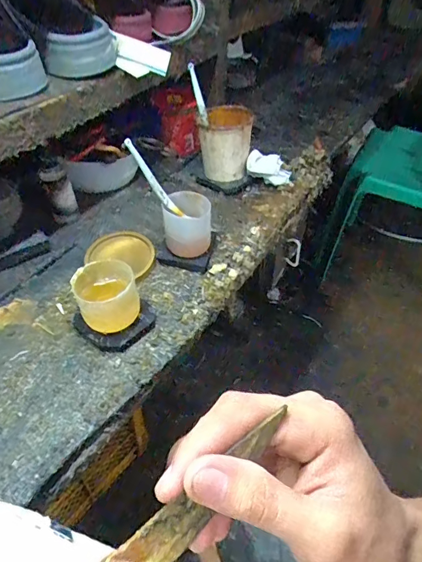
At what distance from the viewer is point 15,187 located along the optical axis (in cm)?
56.5

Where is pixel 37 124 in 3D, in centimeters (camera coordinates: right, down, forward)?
(-20.1, -18.1, 48.4)

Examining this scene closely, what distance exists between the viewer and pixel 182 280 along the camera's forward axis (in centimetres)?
56.3

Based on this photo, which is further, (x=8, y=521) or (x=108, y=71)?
(x=108, y=71)

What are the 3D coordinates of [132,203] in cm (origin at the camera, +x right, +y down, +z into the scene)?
(-12.8, -12.8, 68.8)

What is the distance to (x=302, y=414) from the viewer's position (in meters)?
0.20

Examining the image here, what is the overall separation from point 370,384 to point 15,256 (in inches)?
38.79

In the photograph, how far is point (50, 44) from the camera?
50.8 centimetres

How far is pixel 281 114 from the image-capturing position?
1091 mm

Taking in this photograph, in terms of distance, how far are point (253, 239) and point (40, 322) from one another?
310 millimetres

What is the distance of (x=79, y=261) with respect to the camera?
1.960 feet

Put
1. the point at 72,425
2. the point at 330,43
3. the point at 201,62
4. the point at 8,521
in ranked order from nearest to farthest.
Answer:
the point at 8,521, the point at 72,425, the point at 330,43, the point at 201,62

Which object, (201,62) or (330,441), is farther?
(201,62)

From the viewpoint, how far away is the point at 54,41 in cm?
51.0

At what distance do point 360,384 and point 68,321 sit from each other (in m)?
0.91

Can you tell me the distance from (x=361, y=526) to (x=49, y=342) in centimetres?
41.0

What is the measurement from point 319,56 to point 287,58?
0.14 meters

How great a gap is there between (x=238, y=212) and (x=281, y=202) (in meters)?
0.07

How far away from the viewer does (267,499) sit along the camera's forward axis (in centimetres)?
17.6

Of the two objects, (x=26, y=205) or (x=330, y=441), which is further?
(x=26, y=205)

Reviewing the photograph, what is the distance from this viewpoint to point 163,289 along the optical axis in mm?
556

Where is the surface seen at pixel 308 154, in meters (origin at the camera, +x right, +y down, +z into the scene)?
(0.167, -0.216, 0.713)

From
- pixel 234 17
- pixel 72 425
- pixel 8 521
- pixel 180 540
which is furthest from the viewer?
pixel 234 17
